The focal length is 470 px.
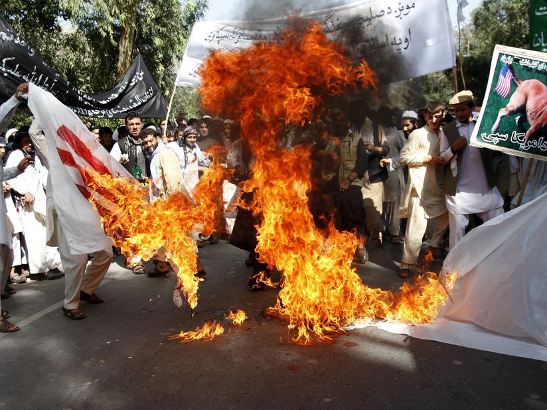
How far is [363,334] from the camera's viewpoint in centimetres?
418

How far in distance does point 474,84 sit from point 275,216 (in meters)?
22.3

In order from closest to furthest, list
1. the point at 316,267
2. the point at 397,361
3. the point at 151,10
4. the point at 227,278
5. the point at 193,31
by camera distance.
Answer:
the point at 397,361 → the point at 316,267 → the point at 227,278 → the point at 193,31 → the point at 151,10

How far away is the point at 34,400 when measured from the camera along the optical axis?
320 cm

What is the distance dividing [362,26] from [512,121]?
2028mm

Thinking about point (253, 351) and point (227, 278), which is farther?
point (227, 278)

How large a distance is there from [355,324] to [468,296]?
1036mm

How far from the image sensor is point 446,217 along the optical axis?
21.0 feet

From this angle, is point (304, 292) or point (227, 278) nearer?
point (304, 292)

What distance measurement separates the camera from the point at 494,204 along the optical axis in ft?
18.8

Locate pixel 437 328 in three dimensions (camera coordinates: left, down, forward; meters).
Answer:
(-1.44, 1.09, 4.21)

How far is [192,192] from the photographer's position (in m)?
5.08

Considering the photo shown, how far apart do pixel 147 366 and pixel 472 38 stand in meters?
36.4

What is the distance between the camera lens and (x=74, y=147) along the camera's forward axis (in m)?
4.54

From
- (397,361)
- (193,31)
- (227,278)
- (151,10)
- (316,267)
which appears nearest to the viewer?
(397,361)

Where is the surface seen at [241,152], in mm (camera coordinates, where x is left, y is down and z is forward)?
(339, -559, 5011)

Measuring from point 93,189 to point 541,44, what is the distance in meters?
7.54

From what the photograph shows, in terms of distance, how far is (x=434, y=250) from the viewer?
23.3 ft

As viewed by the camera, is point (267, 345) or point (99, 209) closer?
point (267, 345)

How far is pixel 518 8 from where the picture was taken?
24.2 metres

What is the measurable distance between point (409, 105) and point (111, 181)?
3346mm

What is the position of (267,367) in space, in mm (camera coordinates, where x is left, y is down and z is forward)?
(44, 1237, 3599)

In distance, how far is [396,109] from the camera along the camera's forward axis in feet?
17.6
